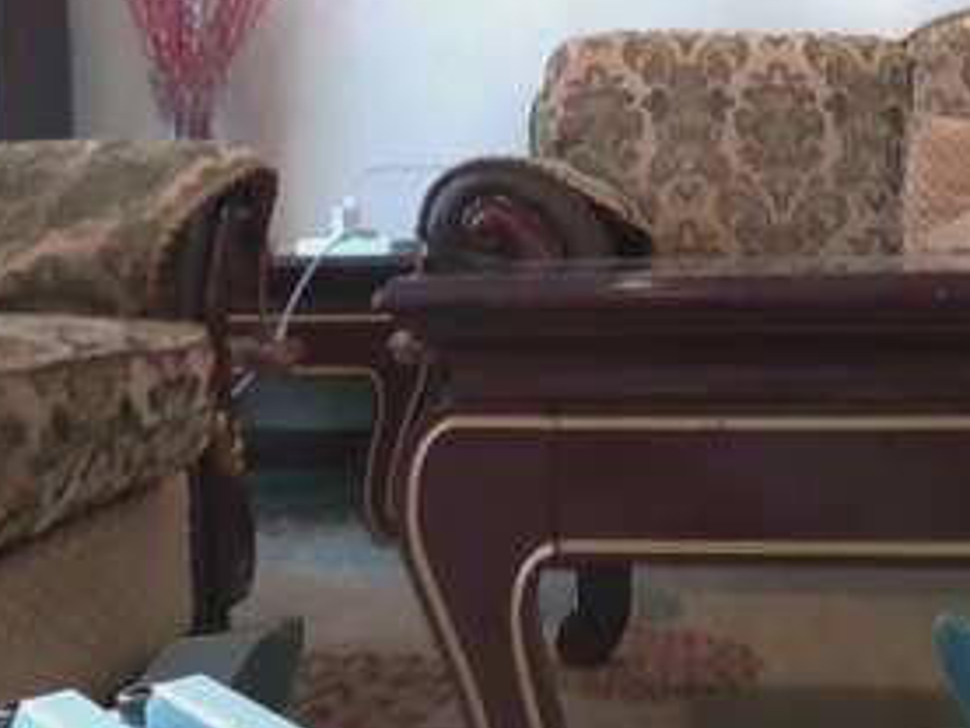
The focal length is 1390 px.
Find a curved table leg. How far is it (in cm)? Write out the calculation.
Position in the image: (474, 533)
Edges: (417, 593), (533, 585)
Size in pixels = sqrt((533 - 417)^2 + (593 - 585)^2) = 116 px
Actual size ≈ 8.8 cm
Distance = focal length * actual size / size in pixels = 1390 * 8.8 / 116 = 105.4 cm
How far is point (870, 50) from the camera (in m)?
2.843
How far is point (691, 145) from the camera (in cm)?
281.4
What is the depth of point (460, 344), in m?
1.009
